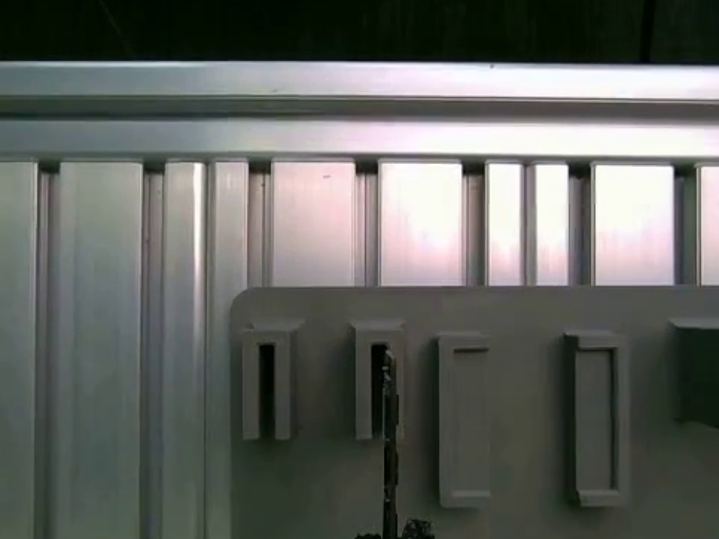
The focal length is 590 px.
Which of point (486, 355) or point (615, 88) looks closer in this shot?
point (486, 355)

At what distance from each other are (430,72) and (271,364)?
12.0 centimetres

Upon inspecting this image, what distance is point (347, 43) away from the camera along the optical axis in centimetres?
104.3

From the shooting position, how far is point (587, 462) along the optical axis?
0.200 m

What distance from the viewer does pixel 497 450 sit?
0.680 ft

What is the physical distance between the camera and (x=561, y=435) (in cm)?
20.8

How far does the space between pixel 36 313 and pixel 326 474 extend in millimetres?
121

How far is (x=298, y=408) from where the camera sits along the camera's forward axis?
20.6cm

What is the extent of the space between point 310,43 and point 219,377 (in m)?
0.934

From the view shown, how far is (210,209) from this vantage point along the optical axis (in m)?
0.217

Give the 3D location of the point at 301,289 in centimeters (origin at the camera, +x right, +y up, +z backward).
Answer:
(-2.1, -0.7, -21.0)

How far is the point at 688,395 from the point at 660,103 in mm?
107

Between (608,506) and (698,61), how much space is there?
1.105 m

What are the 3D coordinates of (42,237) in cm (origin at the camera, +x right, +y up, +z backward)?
(-11.7, 1.2, -21.5)

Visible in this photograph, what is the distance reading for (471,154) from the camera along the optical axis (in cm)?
22.1

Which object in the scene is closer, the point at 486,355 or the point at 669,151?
the point at 486,355

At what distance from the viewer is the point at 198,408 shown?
211 mm

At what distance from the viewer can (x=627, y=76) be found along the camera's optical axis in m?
0.224

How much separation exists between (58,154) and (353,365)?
0.133m

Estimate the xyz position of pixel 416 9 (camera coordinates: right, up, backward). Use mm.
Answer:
(97, 449, -1052)
